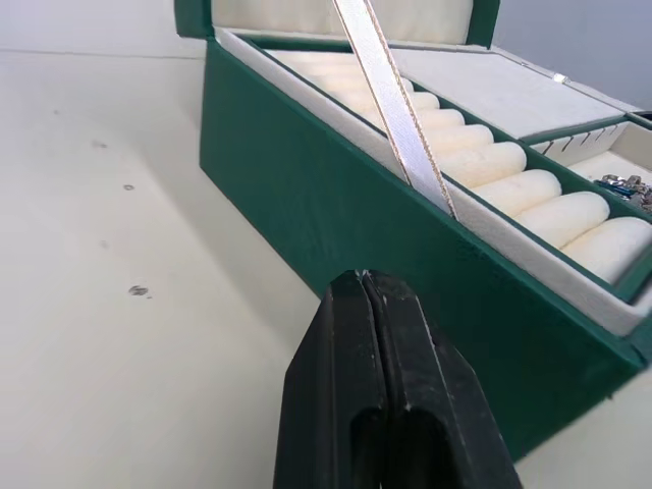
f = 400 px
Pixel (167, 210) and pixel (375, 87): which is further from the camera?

Of the pair pixel (167, 210) and pixel (375, 87), the one farther out is pixel (167, 210).

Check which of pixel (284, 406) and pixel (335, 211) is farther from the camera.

In terms of distance to the camera, between pixel (284, 406) and pixel (335, 211) the larger belongs to pixel (335, 211).

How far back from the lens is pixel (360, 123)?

Seen from the camera, pixel (360, 123) lies at a depth of 115 mm.

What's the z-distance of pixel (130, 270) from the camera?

Pixel (130, 270) has a depth from the camera of 137 mm.

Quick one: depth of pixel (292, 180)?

Seen from the camera, pixel (292, 180) lies at a depth of 139 mm.

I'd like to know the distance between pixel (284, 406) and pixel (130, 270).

The real-world distance between pixel (284, 406) and pixel (130, 270) is approximately 95 mm.

